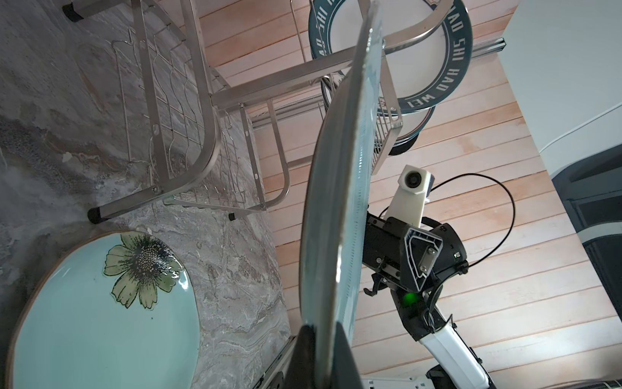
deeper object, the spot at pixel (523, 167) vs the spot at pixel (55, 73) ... The spot at pixel (523, 167)
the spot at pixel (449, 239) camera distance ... 14.1 in
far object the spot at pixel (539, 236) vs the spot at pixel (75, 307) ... The spot at pixel (539, 236)
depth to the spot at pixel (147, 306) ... 11.6 in
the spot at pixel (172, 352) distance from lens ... 12.6 in
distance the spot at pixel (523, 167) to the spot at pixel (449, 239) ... 26.4 in
